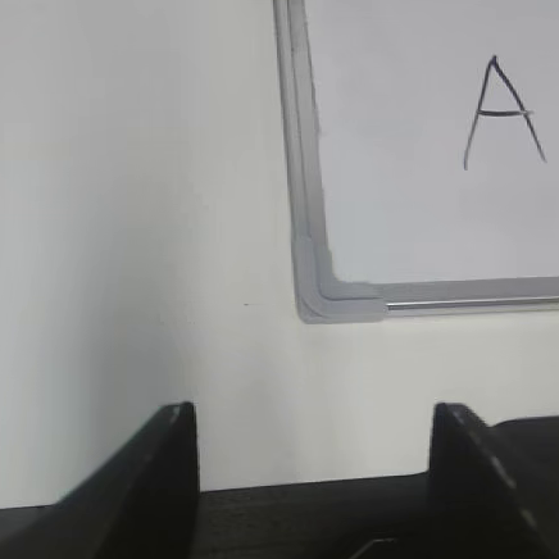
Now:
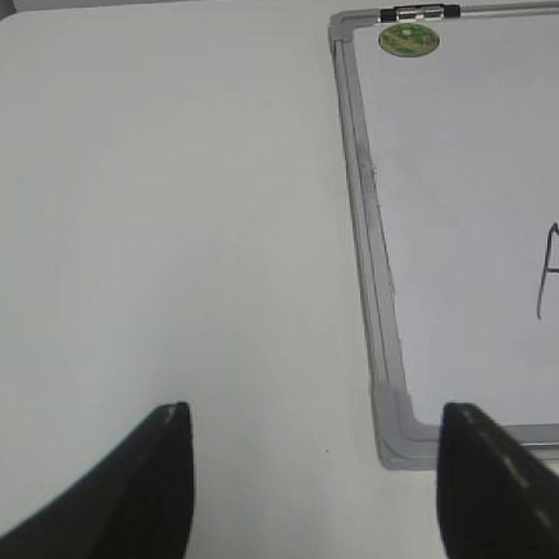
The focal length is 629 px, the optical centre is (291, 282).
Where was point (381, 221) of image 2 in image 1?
[309, 46]
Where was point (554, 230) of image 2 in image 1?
[493, 64]
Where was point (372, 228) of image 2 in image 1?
[299, 55]
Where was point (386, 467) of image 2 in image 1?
[304, 321]
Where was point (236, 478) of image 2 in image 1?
[155, 335]
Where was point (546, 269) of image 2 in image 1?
[479, 112]
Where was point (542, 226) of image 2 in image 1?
[481, 59]
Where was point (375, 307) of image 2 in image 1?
[298, 152]
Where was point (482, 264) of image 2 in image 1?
[414, 104]
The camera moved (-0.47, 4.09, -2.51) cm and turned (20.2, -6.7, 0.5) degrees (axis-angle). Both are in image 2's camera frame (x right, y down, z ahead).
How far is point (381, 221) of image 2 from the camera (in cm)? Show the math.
Same point in image 1: (309, 46)
Lens distortion: small
Without the rotation = (309, 46) rotated by (-20.2, 6.7, -0.5) degrees = (379, 277)
Shift in y = 277 − 221 = 56 px
Pixels from centre = 277 − 282 = -5 px
Depth = (focal length × move down − pixels from centre × move ahead) ÷ shift = (629 × 4.09 − (-5) × (-2.51)) ÷ 56 = (2572.61 − 12.55) ÷ 56 = 2560.06 ÷ 56 = 45.7 cm
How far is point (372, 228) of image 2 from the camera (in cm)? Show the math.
Same point in image 1: (299, 55)
Lens distortion: small
Without the rotation = (299, 55) rotated by (-20.2, 6.7, -0.5) degrees = (370, 285)
Shift in y = 285 − 228 = 57 px
Pixels from centre = 285 − 282 = 3 px
Depth = (focal length × move down − pixels from centre × move ahead) ÷ shift = (629 × 4.09 − 3 × (-2.51)) ÷ 57 = (2572.61 − (-7.53)) ÷ 57 = 2580.14 ÷ 57 = 45.3 cm
